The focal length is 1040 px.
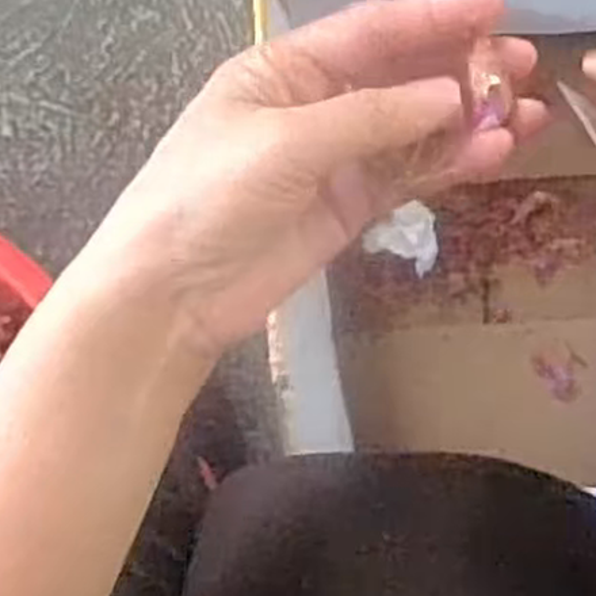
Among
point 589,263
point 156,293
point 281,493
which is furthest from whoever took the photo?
point 589,263

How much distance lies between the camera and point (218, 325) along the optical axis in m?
0.33

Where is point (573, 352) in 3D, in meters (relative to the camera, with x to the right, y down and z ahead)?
(0.214, 0.042, 0.799)

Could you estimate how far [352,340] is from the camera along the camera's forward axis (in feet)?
2.56

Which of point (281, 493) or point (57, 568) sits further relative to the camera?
point (281, 493)

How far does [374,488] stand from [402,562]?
0.112ft

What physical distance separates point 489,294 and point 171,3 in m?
0.34

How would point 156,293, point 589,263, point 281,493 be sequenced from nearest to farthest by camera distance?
point 156,293 → point 281,493 → point 589,263

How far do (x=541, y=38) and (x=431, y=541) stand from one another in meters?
0.43

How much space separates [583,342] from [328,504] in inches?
15.91

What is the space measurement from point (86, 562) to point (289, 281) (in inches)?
4.24

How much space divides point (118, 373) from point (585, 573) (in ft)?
0.82

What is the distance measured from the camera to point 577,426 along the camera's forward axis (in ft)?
2.64

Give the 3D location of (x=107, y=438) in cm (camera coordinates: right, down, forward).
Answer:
(-5.7, 4.2, 32.3)

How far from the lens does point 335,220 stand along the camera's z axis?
34.2cm

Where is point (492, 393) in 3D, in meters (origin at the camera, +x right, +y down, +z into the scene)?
(0.151, 0.074, 0.806)

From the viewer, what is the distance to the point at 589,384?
31.55 inches

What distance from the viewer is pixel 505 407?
2.648ft

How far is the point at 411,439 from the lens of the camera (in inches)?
31.63

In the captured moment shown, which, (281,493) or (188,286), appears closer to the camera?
(188,286)

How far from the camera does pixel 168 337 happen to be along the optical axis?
1.042 ft

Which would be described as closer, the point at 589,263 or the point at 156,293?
the point at 156,293

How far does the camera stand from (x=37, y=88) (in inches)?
32.50
